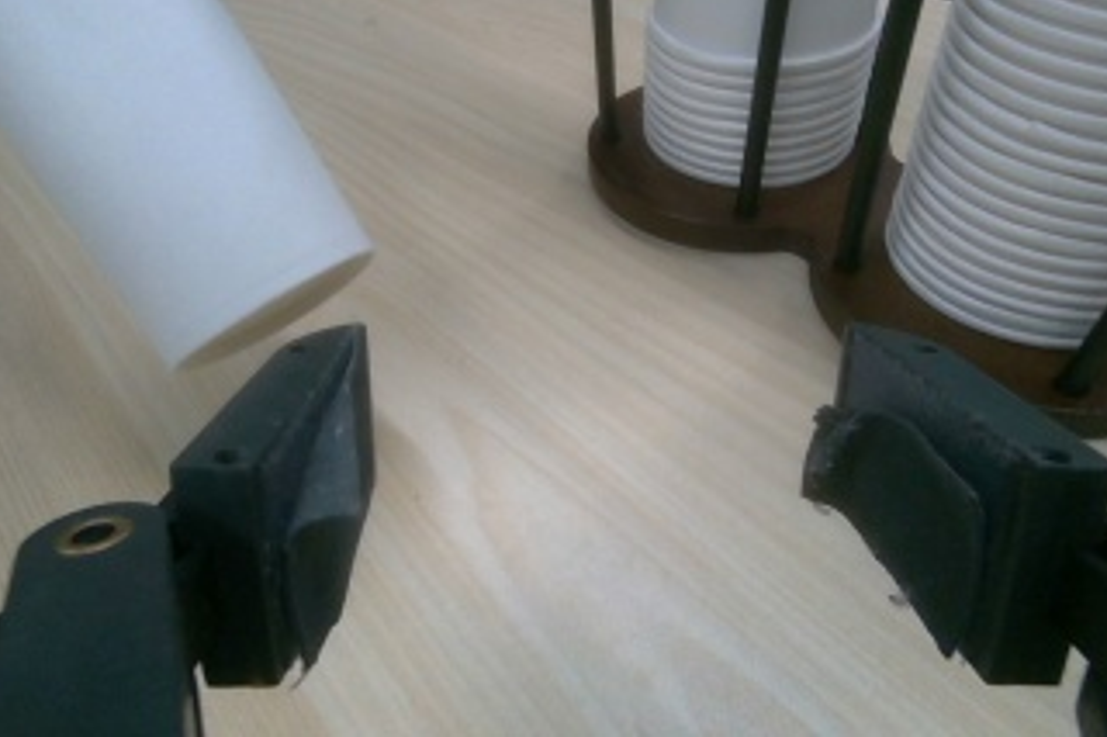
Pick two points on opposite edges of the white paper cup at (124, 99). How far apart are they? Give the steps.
Physical span ≈ 5.0 cm
Endpoints: (31, 169), (231, 20)
Span in pixels = sqrt((231 - 31)^2 + (169 - 20)^2) = 249 px
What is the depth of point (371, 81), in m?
0.355
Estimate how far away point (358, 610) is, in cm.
16.6
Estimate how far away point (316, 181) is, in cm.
16.4
